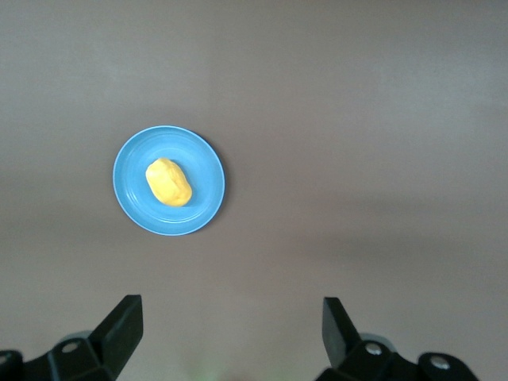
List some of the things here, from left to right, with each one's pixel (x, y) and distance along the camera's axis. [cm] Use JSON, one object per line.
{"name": "yellow potato", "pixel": [167, 181], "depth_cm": 51.5}
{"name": "blue plate", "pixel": [202, 166], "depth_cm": 55.3}

